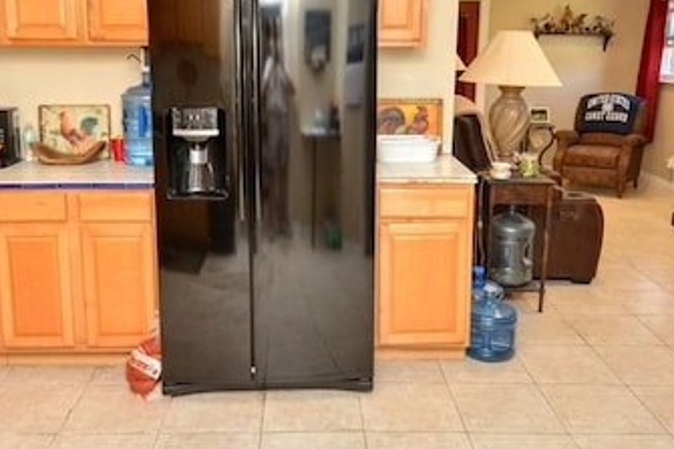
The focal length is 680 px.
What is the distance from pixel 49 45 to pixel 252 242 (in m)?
1.40

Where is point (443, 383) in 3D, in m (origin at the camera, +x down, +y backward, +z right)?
(0.71, -3.18, 0.47)

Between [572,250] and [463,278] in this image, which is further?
[572,250]

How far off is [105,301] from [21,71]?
1324 mm

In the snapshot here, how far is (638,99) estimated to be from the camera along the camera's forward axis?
700cm

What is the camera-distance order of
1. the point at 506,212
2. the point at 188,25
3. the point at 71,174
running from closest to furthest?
the point at 188,25
the point at 71,174
the point at 506,212

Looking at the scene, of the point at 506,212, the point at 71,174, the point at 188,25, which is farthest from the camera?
the point at 506,212

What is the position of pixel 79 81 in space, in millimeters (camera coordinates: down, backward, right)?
(-752, -3477, -1355)

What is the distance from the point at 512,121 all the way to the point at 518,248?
2.57 ft

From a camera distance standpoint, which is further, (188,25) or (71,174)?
(71,174)

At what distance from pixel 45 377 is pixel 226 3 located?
6.20 ft

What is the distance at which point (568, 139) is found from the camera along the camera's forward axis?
7.12 m

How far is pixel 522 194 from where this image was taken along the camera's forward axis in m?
3.92

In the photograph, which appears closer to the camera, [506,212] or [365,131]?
[365,131]

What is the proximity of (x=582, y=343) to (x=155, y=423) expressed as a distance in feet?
7.09

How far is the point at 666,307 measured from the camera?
13.6ft

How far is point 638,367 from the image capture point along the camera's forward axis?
3377 millimetres

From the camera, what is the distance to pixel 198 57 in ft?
8.64

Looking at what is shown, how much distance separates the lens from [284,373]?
3.01 meters

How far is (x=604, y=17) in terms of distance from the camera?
7680 millimetres

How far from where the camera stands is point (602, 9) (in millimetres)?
7660

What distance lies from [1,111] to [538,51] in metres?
2.95

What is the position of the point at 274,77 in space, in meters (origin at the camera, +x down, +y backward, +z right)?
(-0.59, -2.67, -0.25)
